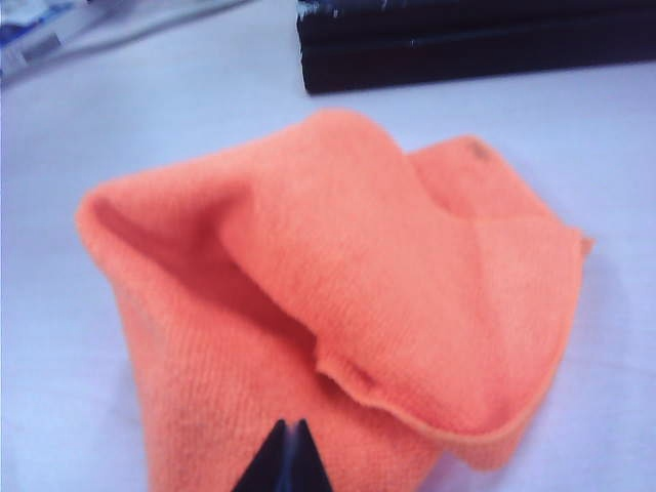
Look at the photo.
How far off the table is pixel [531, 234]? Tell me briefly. Its height is 0.8 inches.
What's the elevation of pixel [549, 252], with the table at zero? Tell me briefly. Its height is 0.7 inches.
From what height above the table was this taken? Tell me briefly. It's 6.7 inches up.
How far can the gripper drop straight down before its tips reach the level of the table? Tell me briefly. The tips are 3.0 inches up.
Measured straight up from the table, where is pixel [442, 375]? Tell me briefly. It's 1.3 inches up.
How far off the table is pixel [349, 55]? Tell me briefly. It's 1.0 inches up.
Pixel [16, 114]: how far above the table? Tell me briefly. It's 0.0 inches up.
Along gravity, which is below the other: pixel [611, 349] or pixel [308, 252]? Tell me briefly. Pixel [611, 349] is lower.
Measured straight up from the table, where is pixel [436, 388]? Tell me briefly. Its height is 1.3 inches.
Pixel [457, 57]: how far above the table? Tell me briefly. It's 0.6 inches up.
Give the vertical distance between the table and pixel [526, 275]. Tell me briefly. Its height is 0.7 inches.
